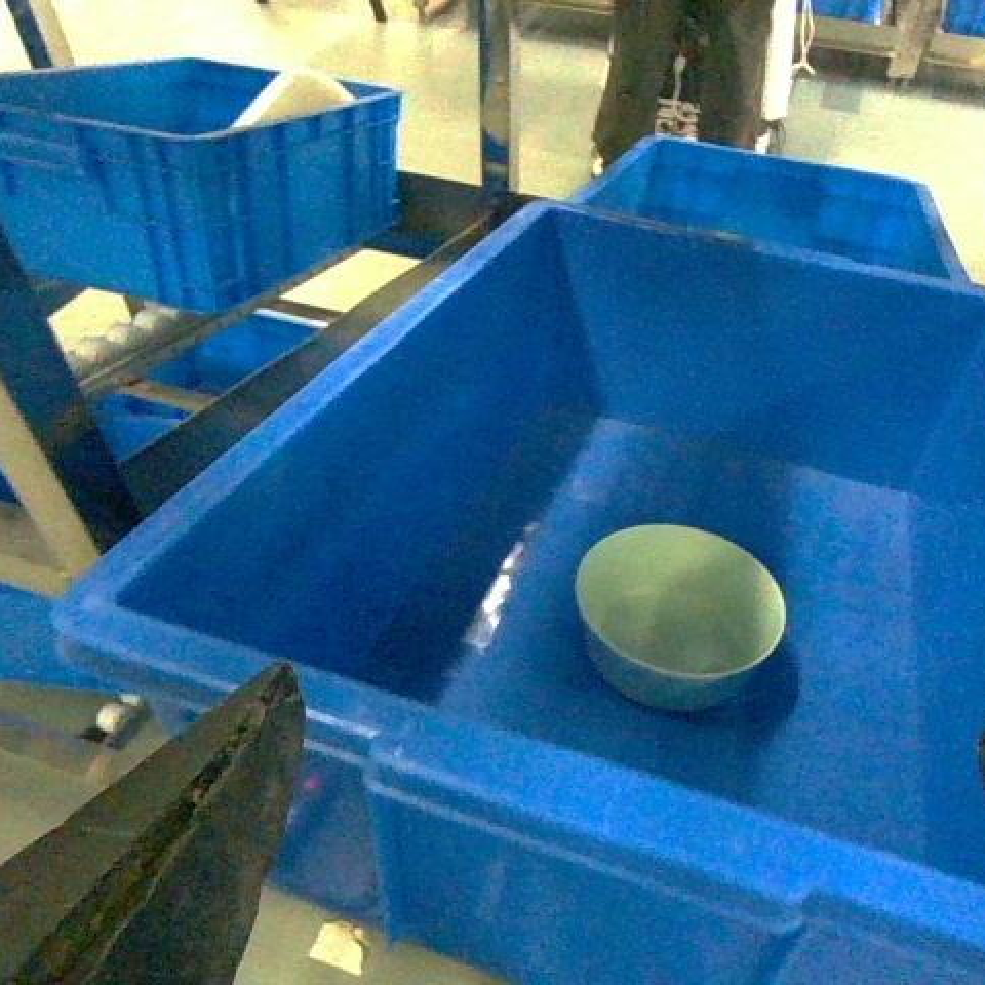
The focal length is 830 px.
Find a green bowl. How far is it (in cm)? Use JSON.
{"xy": [680, 612], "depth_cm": 52.5}
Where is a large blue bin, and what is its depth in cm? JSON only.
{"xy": [577, 832], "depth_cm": 20.4}
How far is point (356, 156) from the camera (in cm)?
97.1
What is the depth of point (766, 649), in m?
0.473
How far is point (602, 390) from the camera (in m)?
0.707
